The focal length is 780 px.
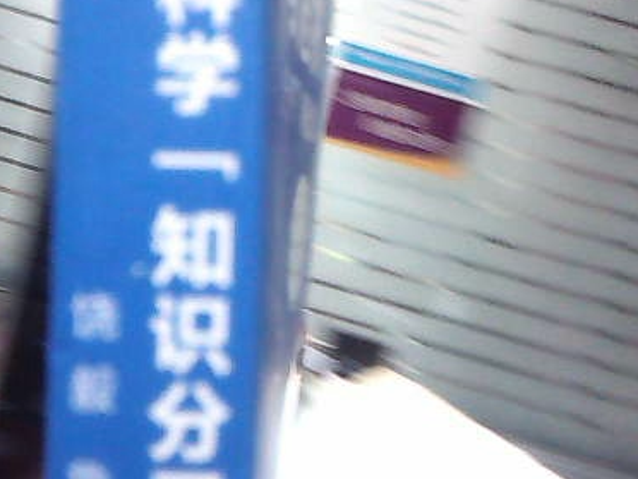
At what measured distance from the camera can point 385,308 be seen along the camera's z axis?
154.9 centimetres

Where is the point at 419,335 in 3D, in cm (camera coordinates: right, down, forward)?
(19.7, 18.9, 155.6)

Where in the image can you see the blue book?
(174, 227)

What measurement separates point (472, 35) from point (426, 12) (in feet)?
0.33

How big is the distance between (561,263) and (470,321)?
211 mm

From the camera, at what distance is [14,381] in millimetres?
501

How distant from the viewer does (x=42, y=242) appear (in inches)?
19.24

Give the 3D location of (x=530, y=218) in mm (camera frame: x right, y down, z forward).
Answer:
(413, -41, 1554)

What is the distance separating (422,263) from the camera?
154.7 cm

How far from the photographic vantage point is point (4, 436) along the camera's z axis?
510 mm

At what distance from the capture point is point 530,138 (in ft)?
5.06

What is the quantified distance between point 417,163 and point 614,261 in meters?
0.43

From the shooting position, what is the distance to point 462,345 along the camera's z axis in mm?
1563

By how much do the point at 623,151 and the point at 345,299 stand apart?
2.012ft

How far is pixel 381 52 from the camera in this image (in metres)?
1.51
